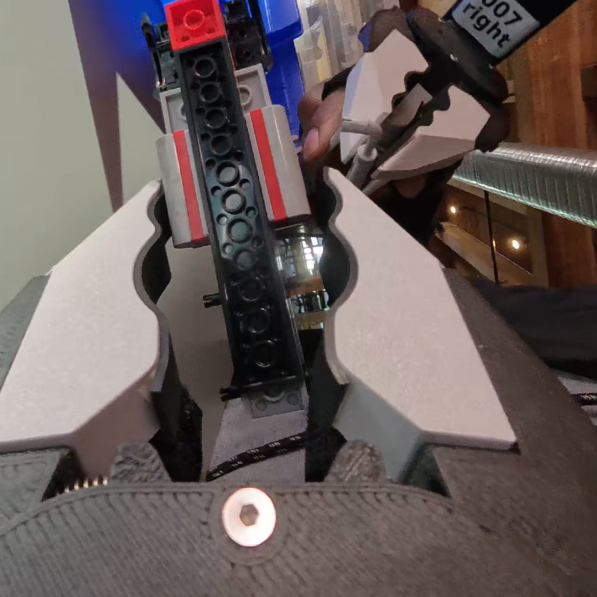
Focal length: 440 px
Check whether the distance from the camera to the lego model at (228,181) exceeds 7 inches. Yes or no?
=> No.
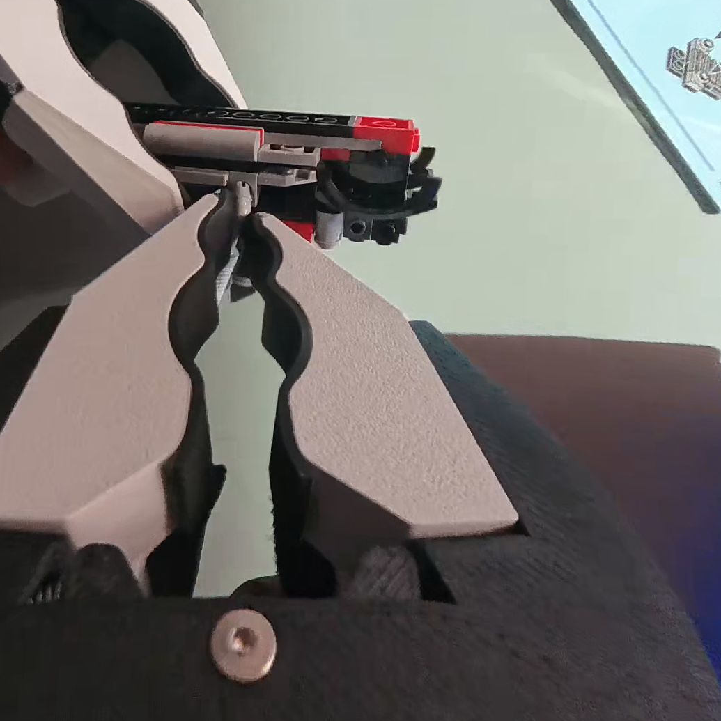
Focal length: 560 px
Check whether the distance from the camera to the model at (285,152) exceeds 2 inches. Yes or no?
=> Yes.
